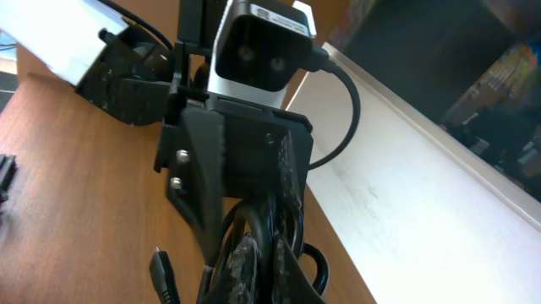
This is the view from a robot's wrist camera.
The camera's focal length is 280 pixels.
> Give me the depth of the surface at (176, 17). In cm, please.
77 cm.
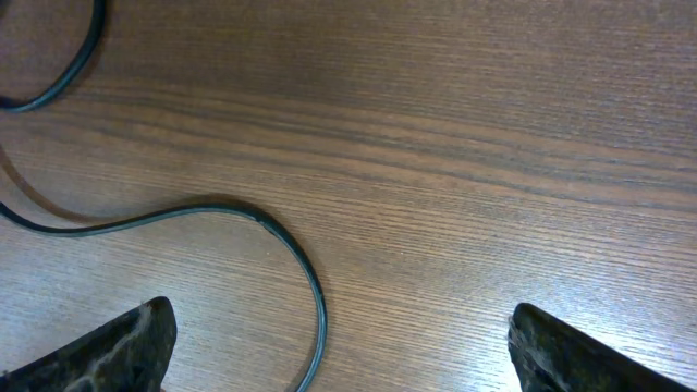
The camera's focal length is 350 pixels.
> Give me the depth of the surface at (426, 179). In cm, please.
19 cm.
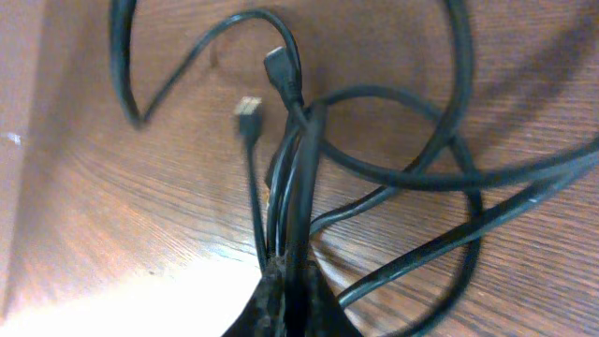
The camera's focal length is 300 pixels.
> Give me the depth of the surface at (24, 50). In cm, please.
60 cm.
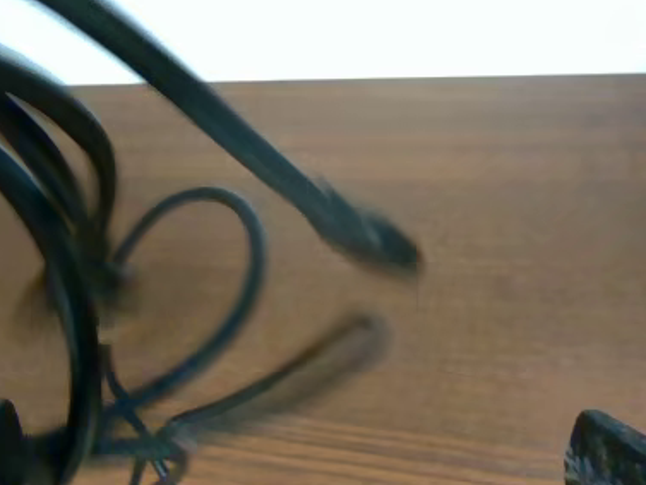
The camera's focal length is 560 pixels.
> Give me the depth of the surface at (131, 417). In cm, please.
42 cm.
